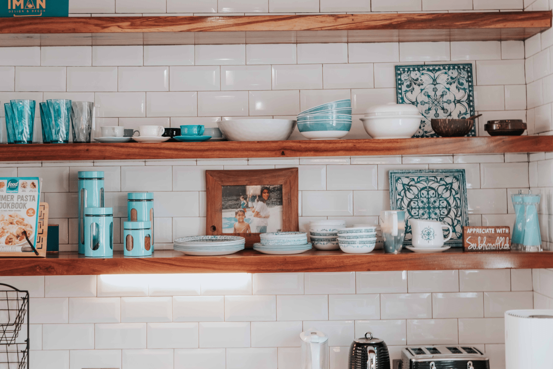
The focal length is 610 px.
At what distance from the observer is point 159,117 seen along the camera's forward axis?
2.59m

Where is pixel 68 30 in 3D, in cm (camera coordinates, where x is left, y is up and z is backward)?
(78, 58, -228)

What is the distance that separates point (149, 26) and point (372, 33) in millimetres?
864

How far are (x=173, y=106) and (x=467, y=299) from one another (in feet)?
4.87

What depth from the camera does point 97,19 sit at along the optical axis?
2.28 m

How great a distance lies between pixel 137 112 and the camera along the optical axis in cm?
259

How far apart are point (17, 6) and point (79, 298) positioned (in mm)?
1204

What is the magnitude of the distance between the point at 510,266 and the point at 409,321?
51cm

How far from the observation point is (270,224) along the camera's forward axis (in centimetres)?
258

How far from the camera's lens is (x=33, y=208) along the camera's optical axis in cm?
239

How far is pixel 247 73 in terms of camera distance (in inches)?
102

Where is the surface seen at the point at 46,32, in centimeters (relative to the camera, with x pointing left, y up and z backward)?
(87, 57, -229)

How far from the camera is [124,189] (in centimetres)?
258

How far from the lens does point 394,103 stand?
2.59 metres

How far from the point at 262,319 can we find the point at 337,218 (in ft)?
1.73

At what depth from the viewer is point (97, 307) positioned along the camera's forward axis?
2.56m

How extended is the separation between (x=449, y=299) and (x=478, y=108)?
0.82 meters

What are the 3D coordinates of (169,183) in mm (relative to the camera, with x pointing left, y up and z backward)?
(453, 5, -2579)
